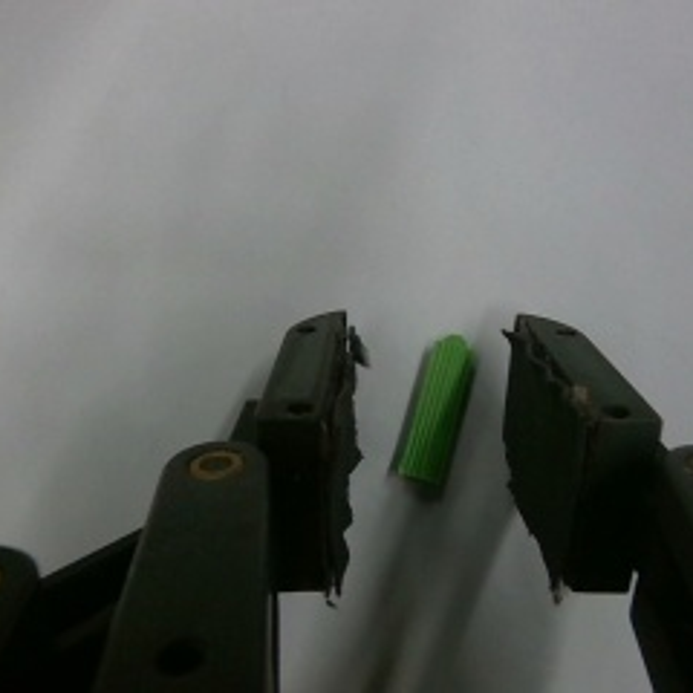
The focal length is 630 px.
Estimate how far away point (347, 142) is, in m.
0.120
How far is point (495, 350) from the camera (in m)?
0.113
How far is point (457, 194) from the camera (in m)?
0.119
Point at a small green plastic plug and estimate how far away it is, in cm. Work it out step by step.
Pixel: (431, 405)
Edge pixels: (416, 483), (458, 336)
Apparent size = sqrt((458 - 416)^2 + (483 - 336)^2) = 153 px
Real size ≈ 2.6 cm
Depth = focal length * real size / apparent size = 630 * 2.6 / 153 = 10.7 cm
